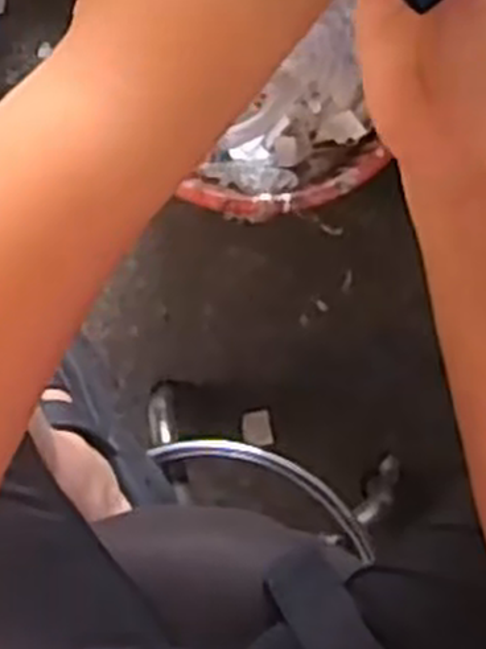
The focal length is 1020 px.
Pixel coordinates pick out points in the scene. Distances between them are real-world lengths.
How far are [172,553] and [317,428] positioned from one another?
1.621ft

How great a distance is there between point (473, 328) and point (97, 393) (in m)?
0.565

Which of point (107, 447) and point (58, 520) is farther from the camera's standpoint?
point (107, 447)

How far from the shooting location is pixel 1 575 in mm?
495

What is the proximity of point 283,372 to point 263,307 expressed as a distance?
6.9 cm

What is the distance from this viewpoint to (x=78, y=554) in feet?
1.737

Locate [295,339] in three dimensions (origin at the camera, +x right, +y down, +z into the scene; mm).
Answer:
(52, 13, 1051)

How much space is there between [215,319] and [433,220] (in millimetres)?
737

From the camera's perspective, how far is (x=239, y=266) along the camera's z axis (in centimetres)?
104.7

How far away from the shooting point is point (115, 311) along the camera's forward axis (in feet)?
3.464

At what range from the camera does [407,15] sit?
0.303 metres

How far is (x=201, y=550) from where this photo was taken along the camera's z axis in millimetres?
581

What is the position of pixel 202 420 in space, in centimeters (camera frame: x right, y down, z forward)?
(-4.1, 9.4, 103.0)

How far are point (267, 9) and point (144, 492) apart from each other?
66.0 cm

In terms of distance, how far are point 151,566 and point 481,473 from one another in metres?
0.261

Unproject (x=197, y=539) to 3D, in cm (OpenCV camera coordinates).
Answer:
(-2.6, 11.8, 58.2)

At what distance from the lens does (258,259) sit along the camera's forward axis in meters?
1.043

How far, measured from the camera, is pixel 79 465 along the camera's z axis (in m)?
0.776

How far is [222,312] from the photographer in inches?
41.66
